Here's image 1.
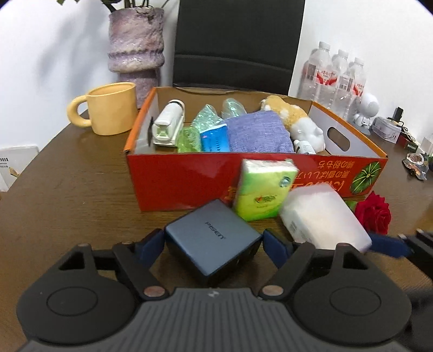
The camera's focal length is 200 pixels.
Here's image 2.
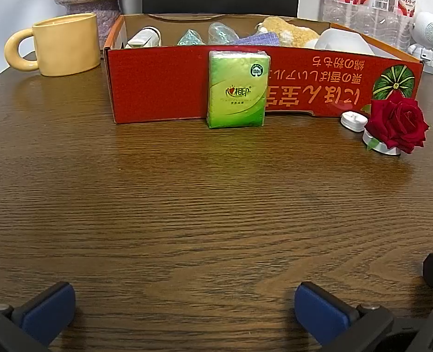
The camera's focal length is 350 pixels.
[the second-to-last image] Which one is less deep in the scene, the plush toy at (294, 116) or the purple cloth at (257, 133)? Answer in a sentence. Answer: Checking the plush toy at (294, 116) against the purple cloth at (257, 133), the one with less depth is the purple cloth.
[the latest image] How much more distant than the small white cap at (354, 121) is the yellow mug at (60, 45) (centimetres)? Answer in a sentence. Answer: From the viewpoint, the yellow mug at (60, 45) is farther than the small white cap at (354, 121) by approximately 8.6 cm.
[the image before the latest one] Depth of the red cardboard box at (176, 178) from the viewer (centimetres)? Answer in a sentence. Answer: Looking through the camera, the red cardboard box at (176, 178) is about 16.9 cm away.
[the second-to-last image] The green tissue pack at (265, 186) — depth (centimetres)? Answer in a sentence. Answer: Relative to the camera, the green tissue pack at (265, 186) sits at a depth of 16.5 cm.
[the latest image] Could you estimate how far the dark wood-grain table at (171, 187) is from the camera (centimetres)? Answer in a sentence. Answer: The dark wood-grain table at (171, 187) lies at roughly 22.6 cm from the camera.
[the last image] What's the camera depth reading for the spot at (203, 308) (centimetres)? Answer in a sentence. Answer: The distance from the camera to the spot at (203, 308) is 15.0 cm.
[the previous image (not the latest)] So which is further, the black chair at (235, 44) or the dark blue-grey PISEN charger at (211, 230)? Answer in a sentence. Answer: Of the black chair at (235, 44) and the dark blue-grey PISEN charger at (211, 230), the one farther from the camera is the black chair.
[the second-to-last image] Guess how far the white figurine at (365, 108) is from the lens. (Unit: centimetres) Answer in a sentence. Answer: The scene depth at the white figurine at (365, 108) is 47.2 cm.
